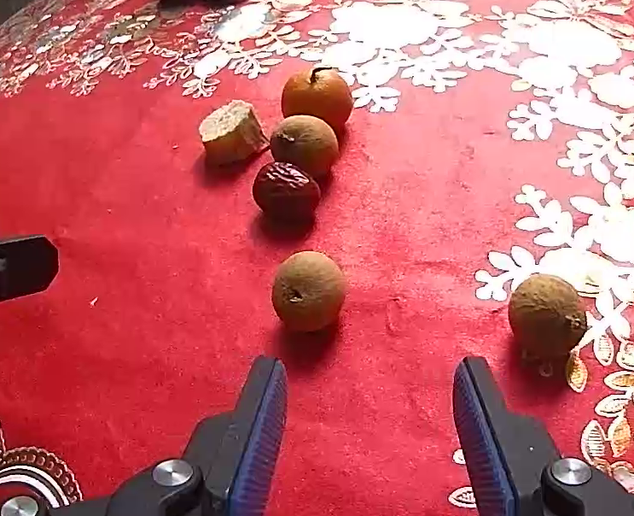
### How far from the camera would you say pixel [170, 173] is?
24.7 cm

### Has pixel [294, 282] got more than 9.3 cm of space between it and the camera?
yes

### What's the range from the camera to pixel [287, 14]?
33.0 cm

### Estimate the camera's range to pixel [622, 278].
16.1 cm

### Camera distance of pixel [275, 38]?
31.3 cm

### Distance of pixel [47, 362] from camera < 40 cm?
yes

